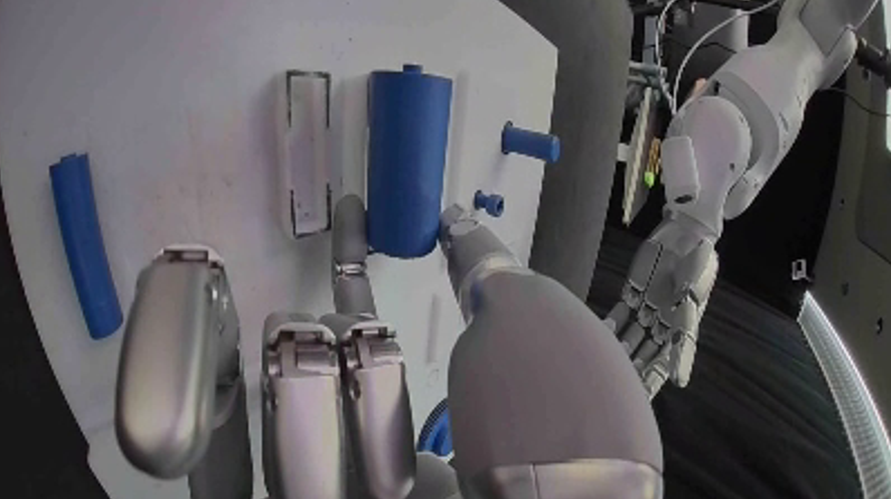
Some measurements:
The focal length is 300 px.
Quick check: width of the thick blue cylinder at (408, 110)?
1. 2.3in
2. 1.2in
2.
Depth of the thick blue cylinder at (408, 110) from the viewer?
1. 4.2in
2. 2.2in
1.
